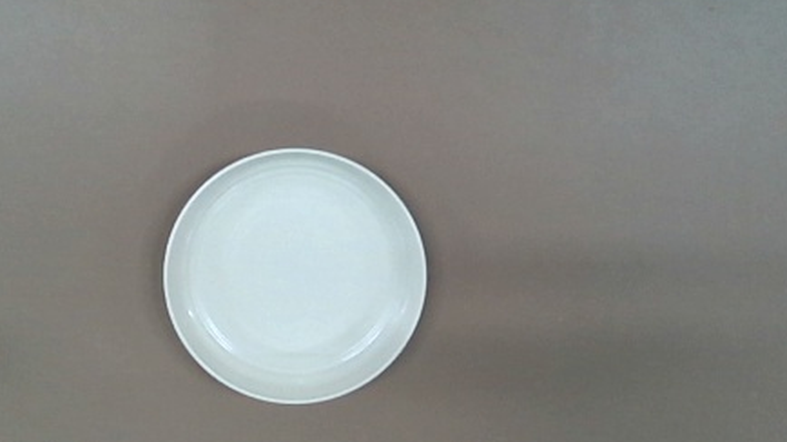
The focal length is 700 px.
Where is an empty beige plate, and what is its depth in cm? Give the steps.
Position in the image: (292, 276)
Edges: (164, 277), (427, 277)
Apparent span = 427 - 164 = 263 px
Real span ≈ 19.9 cm
Depth = focal length · real span / apparent span = 700 · 19.9 / 263 = 53.0 cm
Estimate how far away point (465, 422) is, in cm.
57.4
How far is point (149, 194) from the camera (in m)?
0.54
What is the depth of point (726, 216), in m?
0.55
